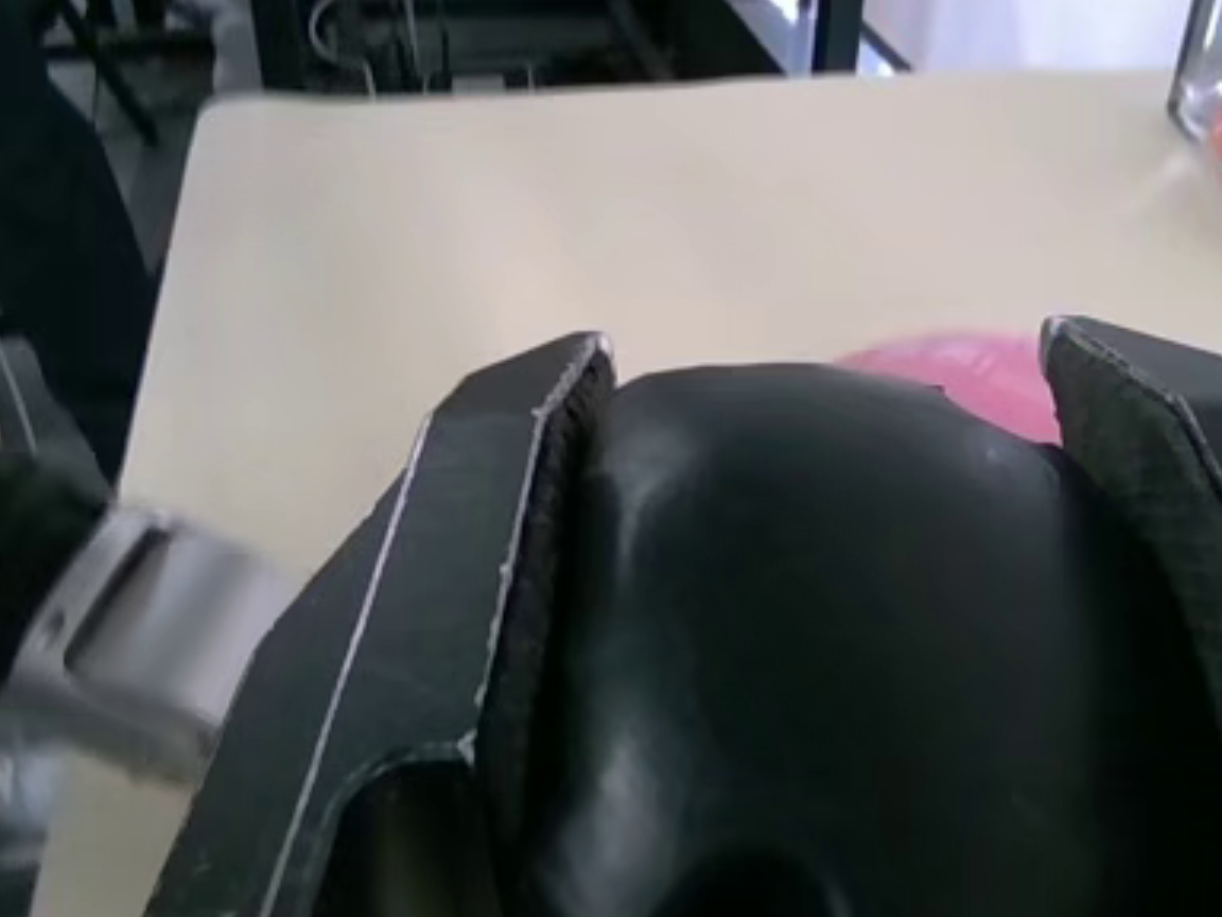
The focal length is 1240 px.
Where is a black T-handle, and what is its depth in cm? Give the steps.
Position in the image: (883, 746)
Opposite edges: (545, 714), (1210, 714)
Span in pixels = 1210 - 545 = 665 px
Real span: about 3.7 cm
Depth = focal length * real span / span in pixels = 1240 * 3.7 / 665 = 6.9 cm
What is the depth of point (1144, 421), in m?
0.078
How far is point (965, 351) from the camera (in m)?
0.335
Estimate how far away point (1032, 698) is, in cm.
6.7
